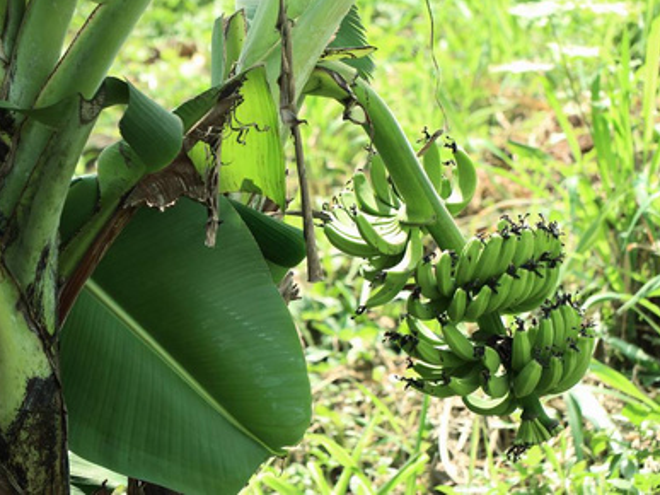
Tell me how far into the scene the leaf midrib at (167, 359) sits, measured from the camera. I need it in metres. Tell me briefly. Roughly 2.65 m from the viewpoint.
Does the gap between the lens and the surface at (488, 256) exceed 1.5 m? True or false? true
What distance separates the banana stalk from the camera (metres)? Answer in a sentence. It's roughly 2.67 m from the lens.
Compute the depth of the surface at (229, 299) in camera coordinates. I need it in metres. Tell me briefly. Somewhere near 2.65 m.
